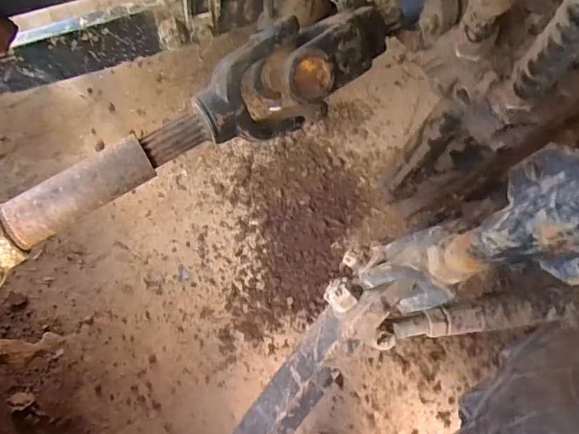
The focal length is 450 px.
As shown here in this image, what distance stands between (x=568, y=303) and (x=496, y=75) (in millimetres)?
528

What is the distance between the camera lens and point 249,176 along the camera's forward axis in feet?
4.782

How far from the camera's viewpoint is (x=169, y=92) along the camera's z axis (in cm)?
154.6

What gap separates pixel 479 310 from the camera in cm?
80.0

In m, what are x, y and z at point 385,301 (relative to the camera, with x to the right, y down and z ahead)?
(0.144, 0.133, 0.731)

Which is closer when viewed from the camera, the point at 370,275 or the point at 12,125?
the point at 370,275

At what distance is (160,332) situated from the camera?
50.22 inches

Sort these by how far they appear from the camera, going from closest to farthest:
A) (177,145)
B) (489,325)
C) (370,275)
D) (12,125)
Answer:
(177,145)
(370,275)
(489,325)
(12,125)

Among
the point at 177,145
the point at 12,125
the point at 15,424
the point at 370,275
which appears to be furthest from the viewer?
the point at 12,125

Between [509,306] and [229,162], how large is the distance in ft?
3.039

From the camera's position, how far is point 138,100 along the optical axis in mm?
1543

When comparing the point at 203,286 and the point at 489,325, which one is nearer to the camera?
the point at 489,325

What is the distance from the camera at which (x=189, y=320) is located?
1295mm

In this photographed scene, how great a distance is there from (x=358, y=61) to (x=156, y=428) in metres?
1.085

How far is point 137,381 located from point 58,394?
23.1 cm

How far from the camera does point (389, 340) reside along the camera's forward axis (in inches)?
29.74

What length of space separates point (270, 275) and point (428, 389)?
53.5 centimetres

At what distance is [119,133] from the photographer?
4.858 ft

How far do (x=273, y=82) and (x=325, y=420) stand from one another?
96.4cm

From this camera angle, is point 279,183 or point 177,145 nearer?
point 177,145

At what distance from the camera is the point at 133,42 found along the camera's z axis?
942mm

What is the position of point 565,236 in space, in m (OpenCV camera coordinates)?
(0.216, 0.017, 0.403)

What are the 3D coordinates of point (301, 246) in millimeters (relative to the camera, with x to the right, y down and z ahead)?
(29, 91, 1387)
